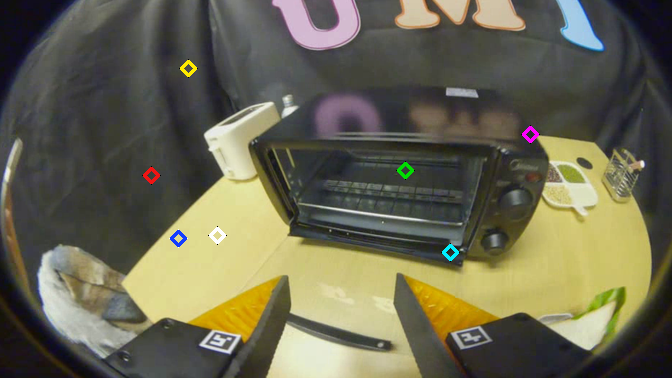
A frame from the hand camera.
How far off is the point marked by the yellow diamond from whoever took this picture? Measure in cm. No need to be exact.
63 cm.
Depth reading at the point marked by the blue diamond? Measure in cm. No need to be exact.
47 cm.
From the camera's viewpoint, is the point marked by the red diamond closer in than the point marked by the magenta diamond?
No.
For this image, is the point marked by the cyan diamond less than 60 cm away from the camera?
Yes.
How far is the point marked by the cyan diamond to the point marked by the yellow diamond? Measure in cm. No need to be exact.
98 cm.
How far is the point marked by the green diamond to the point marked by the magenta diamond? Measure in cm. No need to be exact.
26 cm.
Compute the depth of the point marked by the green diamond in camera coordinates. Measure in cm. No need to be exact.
43 cm.
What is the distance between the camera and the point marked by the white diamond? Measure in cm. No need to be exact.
45 cm.
